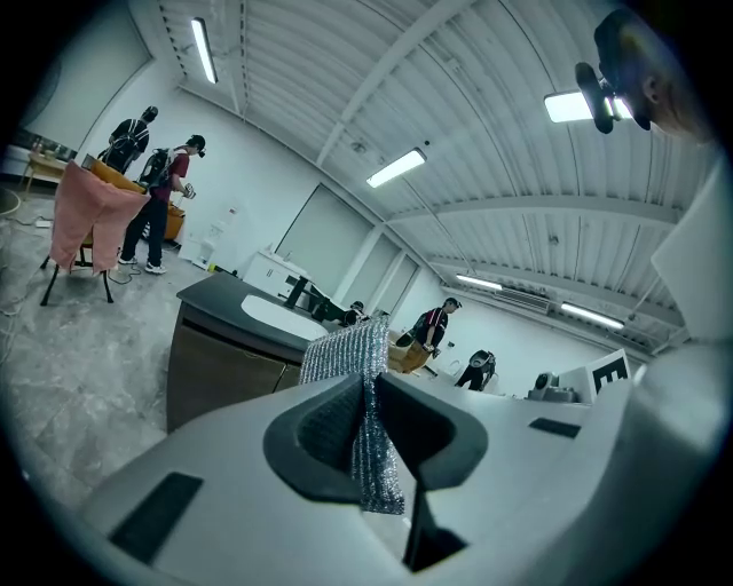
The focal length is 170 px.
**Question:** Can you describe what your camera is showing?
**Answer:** A fisheye view of a bright white room with a ribbed ceiling, where a gripper holds a shiny silvery strip near a dark-topped counter while several people in caps, some with backpacks, stand at work in the background.

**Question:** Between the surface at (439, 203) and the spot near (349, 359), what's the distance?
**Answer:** 3.02 m

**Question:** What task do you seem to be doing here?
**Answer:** Holding up or moving a shiny, silvery ribbed piece of material with the gripper.

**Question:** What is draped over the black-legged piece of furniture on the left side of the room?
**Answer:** A pink cloth

